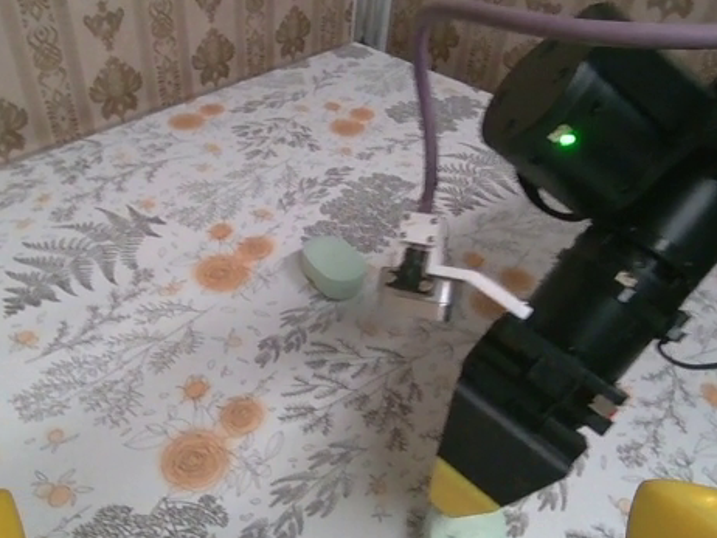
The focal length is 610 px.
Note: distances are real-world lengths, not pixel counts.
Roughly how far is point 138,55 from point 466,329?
0.493 m

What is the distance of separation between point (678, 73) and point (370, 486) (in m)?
0.259

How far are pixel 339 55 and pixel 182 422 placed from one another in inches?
25.03

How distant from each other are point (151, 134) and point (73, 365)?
33.0 cm

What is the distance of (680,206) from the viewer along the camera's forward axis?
0.262 m

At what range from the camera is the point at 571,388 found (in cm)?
25.5

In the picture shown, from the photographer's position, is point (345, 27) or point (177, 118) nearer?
point (177, 118)

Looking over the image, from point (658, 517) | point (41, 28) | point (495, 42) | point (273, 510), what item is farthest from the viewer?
point (495, 42)

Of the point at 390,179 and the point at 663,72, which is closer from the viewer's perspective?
the point at 663,72

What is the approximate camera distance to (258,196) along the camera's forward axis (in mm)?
576

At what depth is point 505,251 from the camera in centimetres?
54.4

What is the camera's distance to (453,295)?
307 mm

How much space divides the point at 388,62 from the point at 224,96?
0.822ft

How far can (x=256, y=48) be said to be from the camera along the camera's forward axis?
815 millimetres

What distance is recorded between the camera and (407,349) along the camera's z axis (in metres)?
0.442

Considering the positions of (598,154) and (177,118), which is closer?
(598,154)

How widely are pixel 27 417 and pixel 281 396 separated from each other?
16.2cm

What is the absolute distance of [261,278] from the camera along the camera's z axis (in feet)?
1.592

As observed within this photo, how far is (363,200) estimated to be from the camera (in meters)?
0.585

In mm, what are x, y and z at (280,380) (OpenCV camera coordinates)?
(-54, 76, 408)

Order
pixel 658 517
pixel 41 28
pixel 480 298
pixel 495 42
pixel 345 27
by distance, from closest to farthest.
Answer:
1. pixel 658 517
2. pixel 480 298
3. pixel 41 28
4. pixel 495 42
5. pixel 345 27

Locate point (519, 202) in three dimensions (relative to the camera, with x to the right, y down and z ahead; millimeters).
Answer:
(156, -65, 607)

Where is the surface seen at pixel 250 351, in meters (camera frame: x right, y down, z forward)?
(-0.077, 0.059, 0.425)
